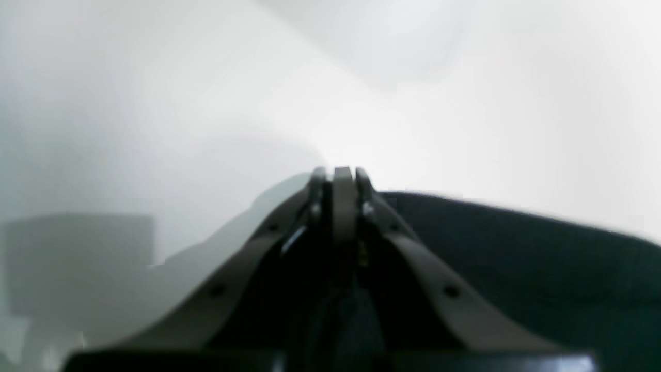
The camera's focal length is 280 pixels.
<question>How far back from the lens is the surface at <18, 144>, in inches? Reply in plain English.</question>
<answer>Roughly 4.0 inches.</answer>
<question>Which of the two, the surface at <100, 51> or the surface at <646, 184>, is further from the camera? Reply in plain English.</question>
<answer>The surface at <646, 184>, it's more distant.</answer>
<question>How far off is the surface at <121, 86> from whoever took this picture, in inches? Reply in plain English.</question>
<answer>It's 4.3 inches away.</answer>
